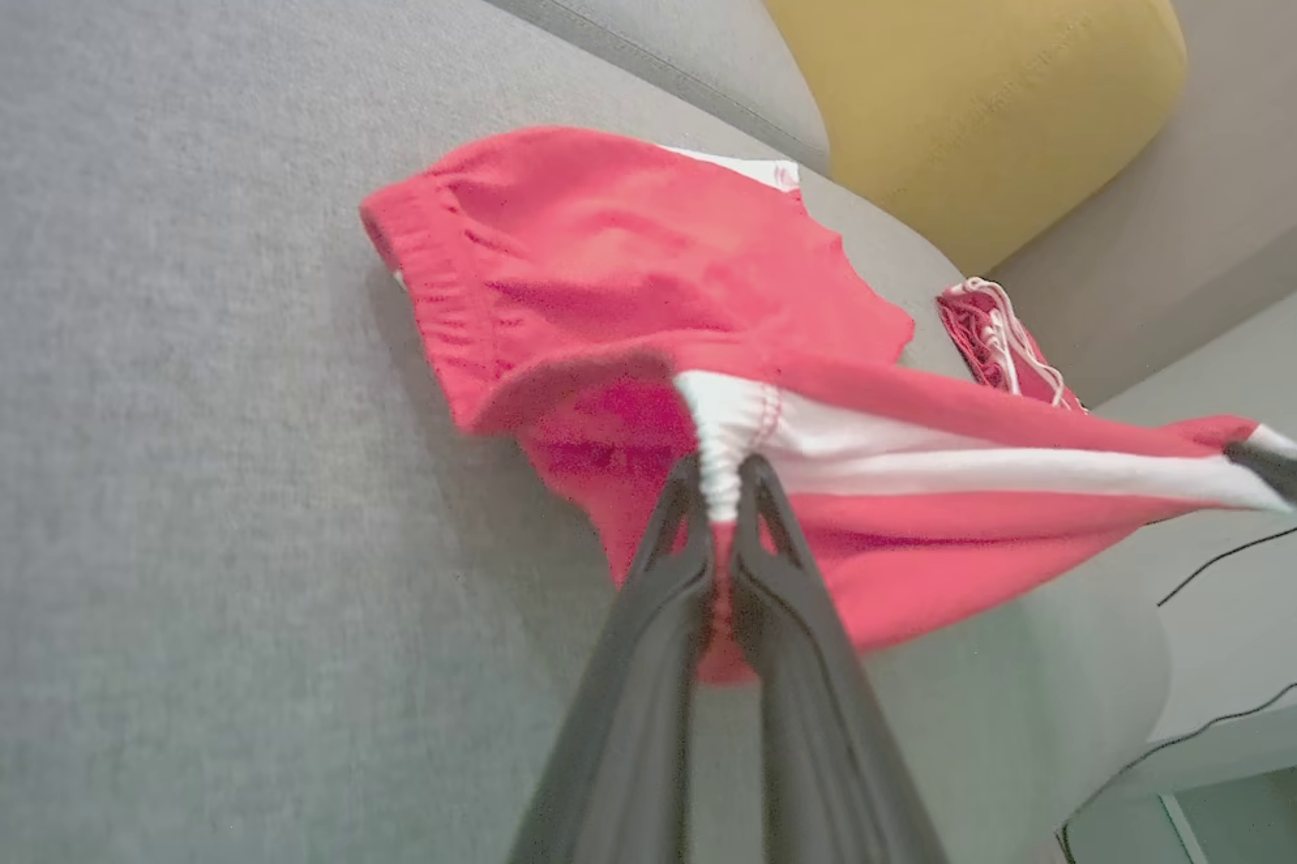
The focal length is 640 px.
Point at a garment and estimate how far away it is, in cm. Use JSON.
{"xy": [942, 467], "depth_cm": 14.7}
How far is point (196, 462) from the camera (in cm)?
13.5
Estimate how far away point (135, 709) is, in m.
0.112
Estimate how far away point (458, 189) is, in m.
0.191
